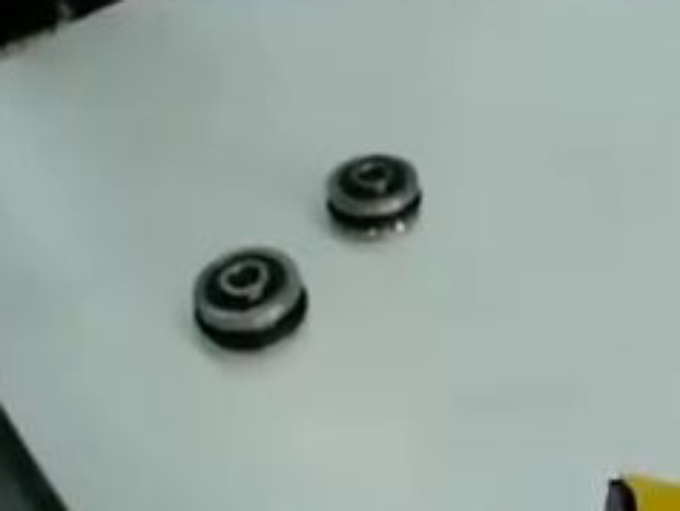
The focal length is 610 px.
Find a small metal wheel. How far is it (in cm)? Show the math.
Pixel: (248, 294)
Edge pixels: (196, 298), (305, 298)
Apparent size = 305 - 196 = 109 px
Actual size: about 4.1 cm
Depth = focal length * actual size / apparent size = 610 * 4.1 / 109 = 22.9 cm
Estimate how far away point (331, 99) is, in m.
0.381
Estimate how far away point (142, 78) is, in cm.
48.1
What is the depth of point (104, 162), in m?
0.375
